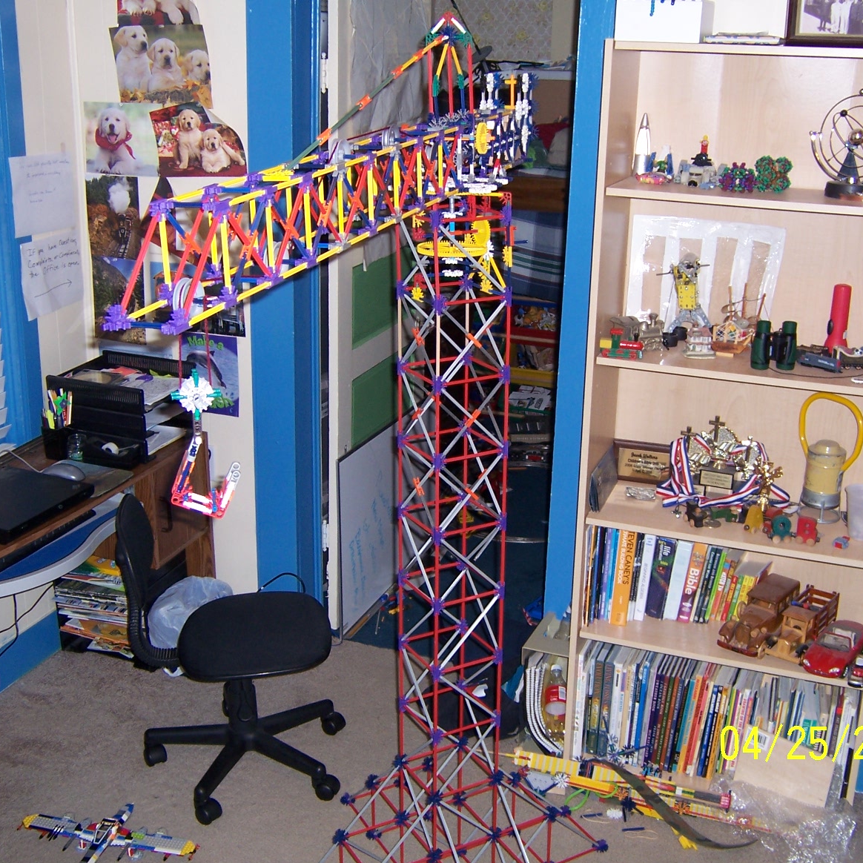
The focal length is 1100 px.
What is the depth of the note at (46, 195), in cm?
308.9
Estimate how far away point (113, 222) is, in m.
3.223
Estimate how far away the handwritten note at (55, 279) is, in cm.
317.2
